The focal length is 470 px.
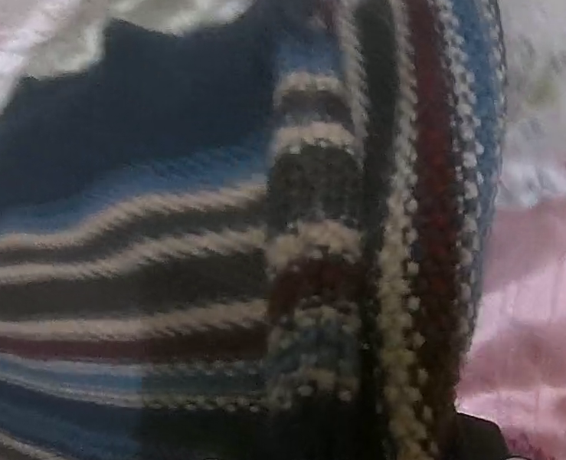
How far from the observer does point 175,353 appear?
0.151 meters

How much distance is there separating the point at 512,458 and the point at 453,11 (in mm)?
114

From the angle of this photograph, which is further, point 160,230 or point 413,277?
point 160,230

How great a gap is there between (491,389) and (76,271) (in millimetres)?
162

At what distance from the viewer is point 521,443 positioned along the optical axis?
10.4cm

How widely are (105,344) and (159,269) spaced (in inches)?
1.46

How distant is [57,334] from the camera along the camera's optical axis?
0.180 m

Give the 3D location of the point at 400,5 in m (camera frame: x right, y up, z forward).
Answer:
(0.033, 0.069, 0.129)

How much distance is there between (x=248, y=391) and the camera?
134mm

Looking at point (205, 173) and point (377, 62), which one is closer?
point (377, 62)

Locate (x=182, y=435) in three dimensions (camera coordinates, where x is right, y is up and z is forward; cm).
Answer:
(-3.5, -6.5, 14.1)

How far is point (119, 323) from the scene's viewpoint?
0.543ft

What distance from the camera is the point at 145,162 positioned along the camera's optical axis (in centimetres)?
19.5

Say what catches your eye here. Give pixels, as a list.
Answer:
- sweater [376,215]

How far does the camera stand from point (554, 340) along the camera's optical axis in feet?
0.351

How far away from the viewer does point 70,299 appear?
18.1 cm

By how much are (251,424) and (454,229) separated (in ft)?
0.262

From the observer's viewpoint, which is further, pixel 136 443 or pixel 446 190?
pixel 136 443
